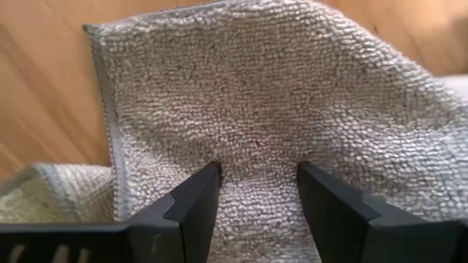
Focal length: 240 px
What's the remaining forward stroke to the cloth at 252,84 (cm)? Number only.

0.5

Does the hand's line of travel pass the cloth at 252,84 at a distance of 5 cm or less?

yep

